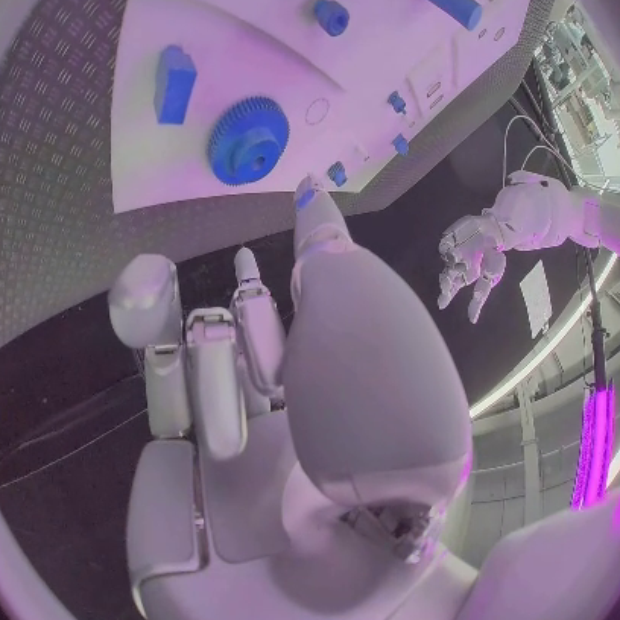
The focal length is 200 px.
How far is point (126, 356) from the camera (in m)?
0.466
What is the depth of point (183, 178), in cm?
12.6
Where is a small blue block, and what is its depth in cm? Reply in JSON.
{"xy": [175, 82], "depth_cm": 5.3}
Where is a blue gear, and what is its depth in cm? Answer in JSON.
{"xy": [251, 136], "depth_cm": 11.2}
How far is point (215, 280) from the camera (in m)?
0.681
